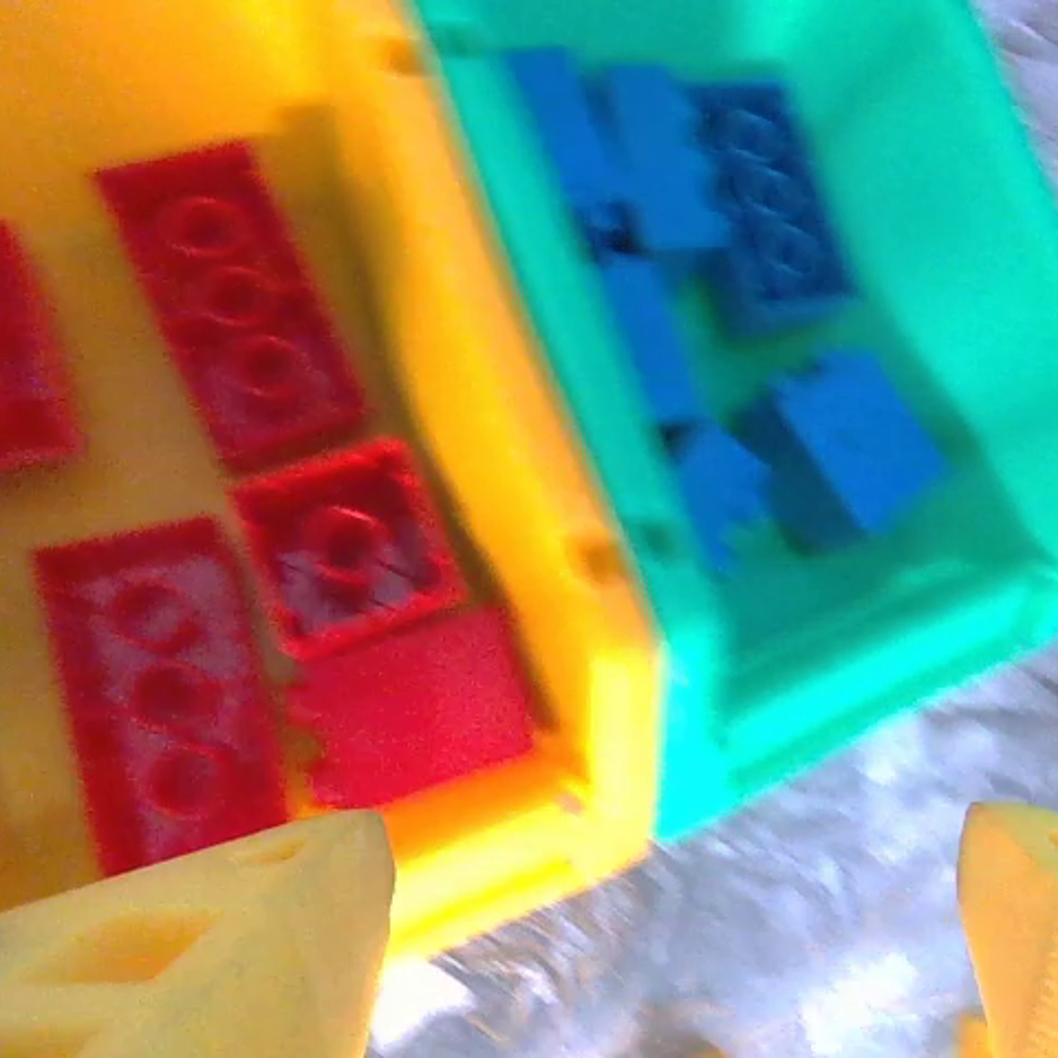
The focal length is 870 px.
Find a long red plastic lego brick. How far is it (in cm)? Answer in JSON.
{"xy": [263, 362], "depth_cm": 17.8}
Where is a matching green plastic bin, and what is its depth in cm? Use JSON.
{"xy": [803, 649], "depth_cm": 19.1}
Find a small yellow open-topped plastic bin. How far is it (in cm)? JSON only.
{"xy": [67, 89], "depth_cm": 15.6}
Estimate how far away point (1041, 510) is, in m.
0.205
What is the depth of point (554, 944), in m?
0.197
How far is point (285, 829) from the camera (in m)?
0.084
